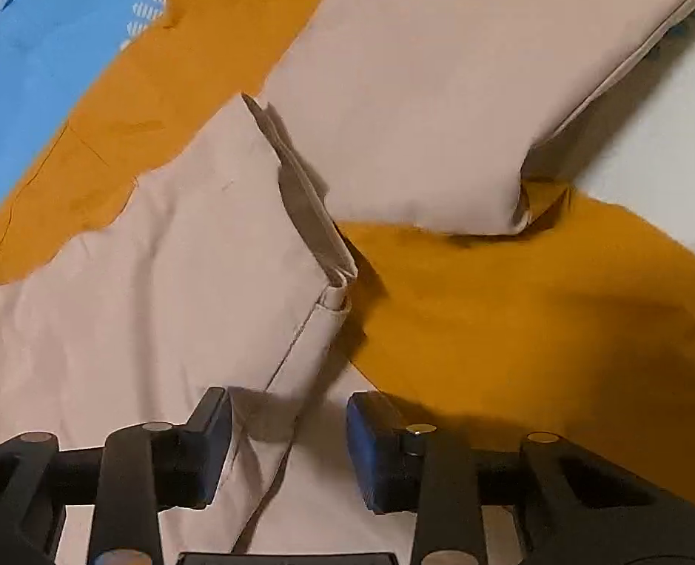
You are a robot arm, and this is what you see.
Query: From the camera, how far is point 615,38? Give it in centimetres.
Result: About 14.0 cm from the camera.
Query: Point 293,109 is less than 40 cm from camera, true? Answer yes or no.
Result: yes
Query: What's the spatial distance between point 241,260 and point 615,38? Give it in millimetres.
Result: Close to 146 mm.
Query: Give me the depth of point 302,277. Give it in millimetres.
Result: Depth: 178 mm.
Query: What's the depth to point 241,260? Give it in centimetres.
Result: Around 19.5 cm.
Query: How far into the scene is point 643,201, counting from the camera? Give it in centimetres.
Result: Its depth is about 15.7 cm.
